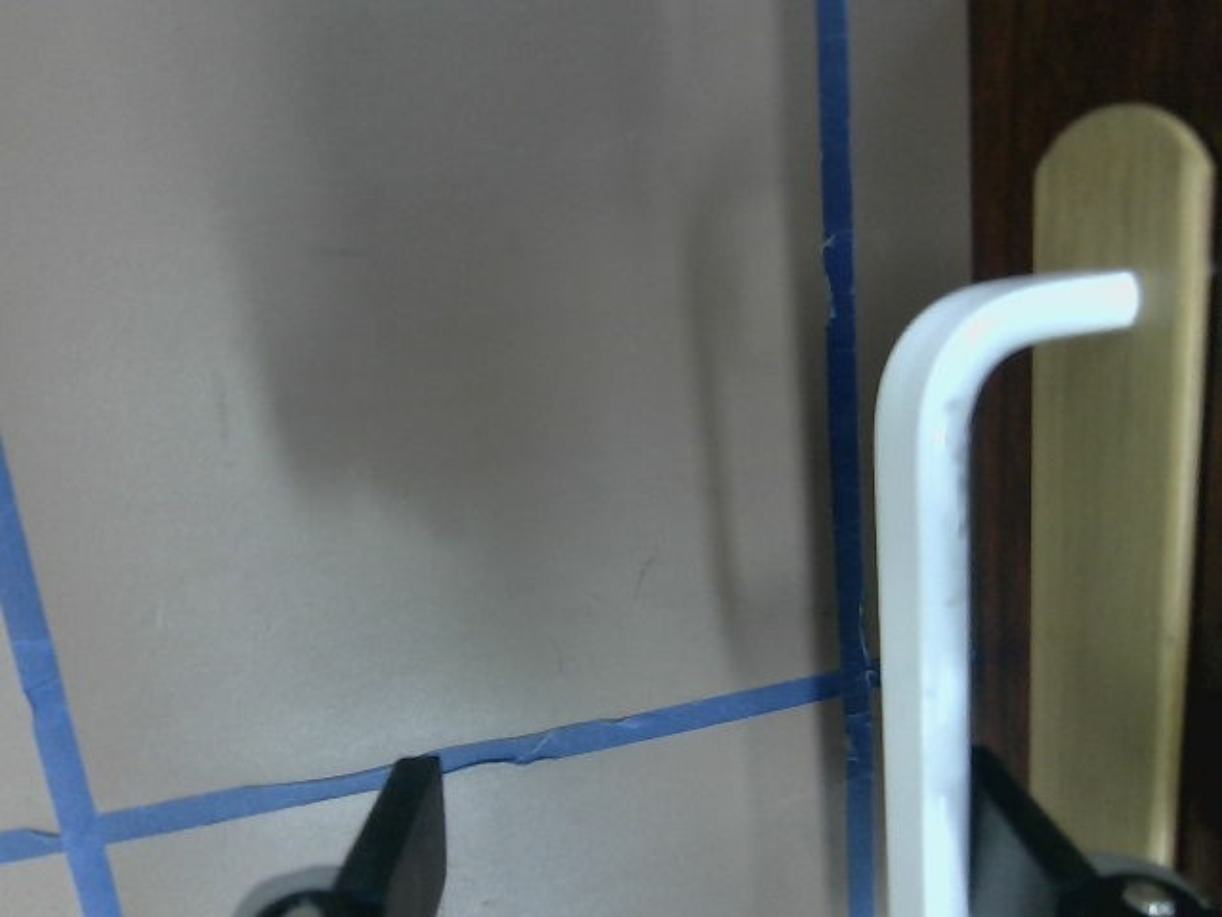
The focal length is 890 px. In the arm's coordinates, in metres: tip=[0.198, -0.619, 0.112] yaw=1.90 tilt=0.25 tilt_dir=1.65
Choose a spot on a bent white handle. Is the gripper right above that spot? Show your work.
Bent white handle: pixel (919, 574)
Going straight down, the gripper lands at: (569, 587)
Error right in the image ≈ 0.033 m
Error up in the image ≈ 0.041 m
Image right, in the arm's axes = (cos(yaw), sin(yaw)) = (cos(1.90), sin(1.90)) = (-0.323, 0.946)
Image up, in the arm's axes = (-sin(yaw), cos(yaw)) = (-0.946, -0.323)
Move = error right * image right + error up * image up = 0.033 * (-0.323, 0.946) + 0.041 * (-0.946, -0.323) = (-0.049, 0.018) m
Target = tip + move = (0.198, -0.619) + (-0.049, 0.018) = (0.149, -0.601) m
Distance to move = sqrt((-0.049)^2 + 0.018^2) = 0.052 m
Lined up (within 0.02 m)? 0.052 >= 0.02, so no
